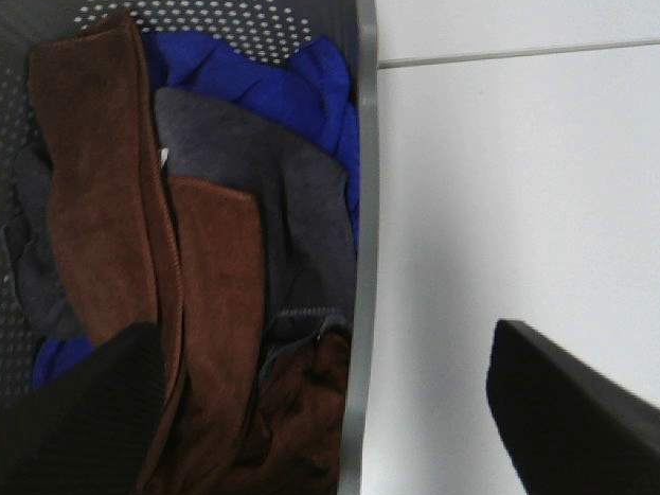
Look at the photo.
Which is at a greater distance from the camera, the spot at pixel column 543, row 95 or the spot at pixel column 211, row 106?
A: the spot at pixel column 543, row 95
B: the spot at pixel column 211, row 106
A
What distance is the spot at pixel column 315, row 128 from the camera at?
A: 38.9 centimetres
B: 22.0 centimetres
A
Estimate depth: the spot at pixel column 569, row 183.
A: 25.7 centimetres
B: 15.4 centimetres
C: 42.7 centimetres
C
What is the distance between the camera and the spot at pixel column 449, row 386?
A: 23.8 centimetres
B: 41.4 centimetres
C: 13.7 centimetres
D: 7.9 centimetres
B
